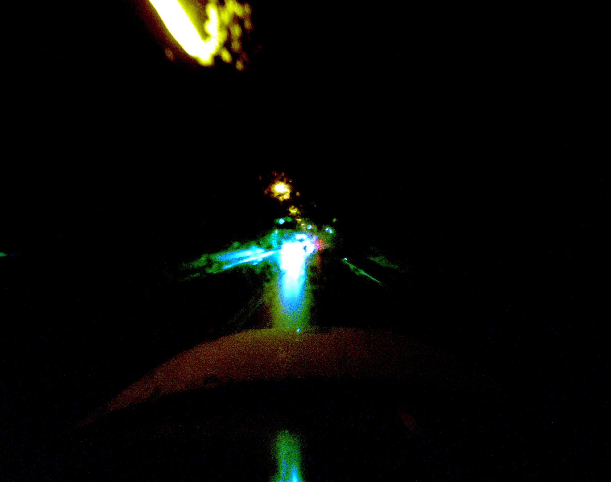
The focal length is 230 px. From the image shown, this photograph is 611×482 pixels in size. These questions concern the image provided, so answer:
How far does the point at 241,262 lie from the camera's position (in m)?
16.2

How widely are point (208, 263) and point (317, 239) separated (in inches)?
544

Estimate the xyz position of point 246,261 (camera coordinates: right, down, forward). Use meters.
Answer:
(-4.87, 1.64, 17.56)

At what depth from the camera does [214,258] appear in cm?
1546

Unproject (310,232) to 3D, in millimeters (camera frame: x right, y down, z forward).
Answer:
(50, -817, 26079)

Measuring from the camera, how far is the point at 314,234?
26.2m

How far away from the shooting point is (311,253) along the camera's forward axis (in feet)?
85.6

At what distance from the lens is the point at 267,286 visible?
7.56 m

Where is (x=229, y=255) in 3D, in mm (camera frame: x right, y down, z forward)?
(-6449, 1246, 18296)

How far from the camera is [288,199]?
64.9ft

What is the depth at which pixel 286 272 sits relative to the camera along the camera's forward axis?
10.9m

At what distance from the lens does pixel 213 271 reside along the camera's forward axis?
11753 millimetres

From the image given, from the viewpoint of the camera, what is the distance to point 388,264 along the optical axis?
1035 centimetres

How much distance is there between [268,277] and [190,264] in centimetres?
581
